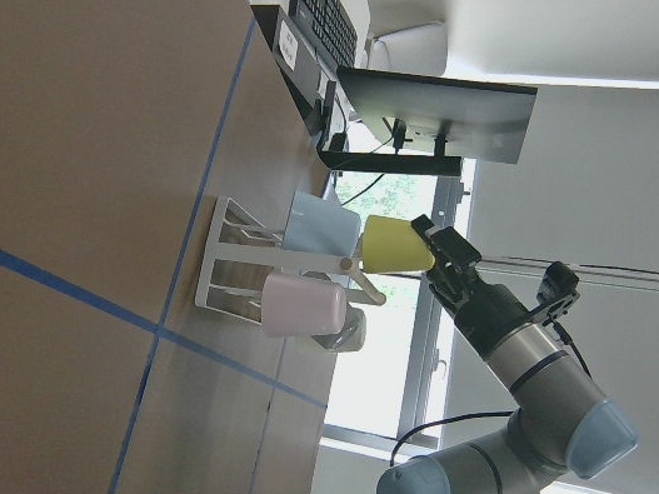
Query: What distance separates the cup @ (394, 244) from the camera?
Result: 0.715m.
Query: How distant is the rack @ (223, 268) from the cup @ (394, 244)?
Result: 0.212m.
Query: Checking: how far is the spot at pixel (628, 119) from the spot at pixel (572, 210)?
Result: 0.487m.
Query: Along the viewing direction, how far away is the rack @ (223, 268)?
Result: 0.707m.
Query: Tell me whether the spot at pixel (475, 447) is closer to the camera than the spot at pixel (41, 373).
Result: Nope.
Query: What depth would a depth sensor at the camera report for the spot at pixel (303, 288)?
Result: 0.630m.
Query: So which is further, the spot at pixel (520, 130) or the spot at pixel (572, 210)?
Result: The spot at pixel (572, 210).
Query: Camera-to-spot at pixel (628, 119) range?
Result: 2.662m.
